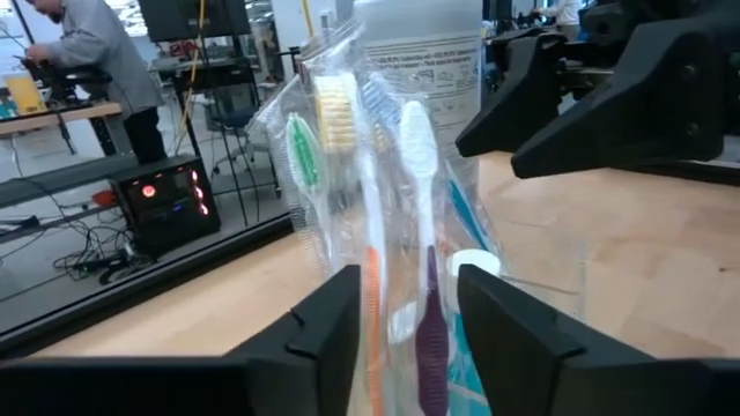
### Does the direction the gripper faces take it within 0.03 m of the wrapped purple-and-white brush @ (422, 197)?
Yes.

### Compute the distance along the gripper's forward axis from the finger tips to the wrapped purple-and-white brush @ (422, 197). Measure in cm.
2

